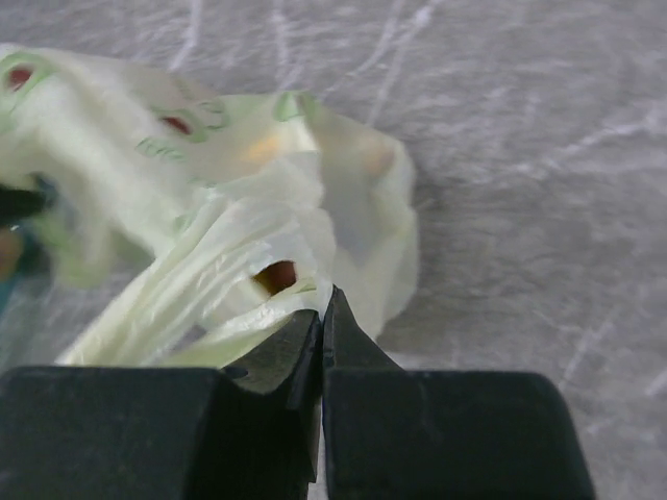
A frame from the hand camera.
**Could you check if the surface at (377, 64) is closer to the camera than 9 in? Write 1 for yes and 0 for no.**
0

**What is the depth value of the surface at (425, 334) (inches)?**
12.6

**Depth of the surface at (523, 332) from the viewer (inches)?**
11.6

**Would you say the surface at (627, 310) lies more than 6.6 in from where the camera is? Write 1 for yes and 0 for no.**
1

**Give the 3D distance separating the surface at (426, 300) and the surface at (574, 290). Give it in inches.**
4.1

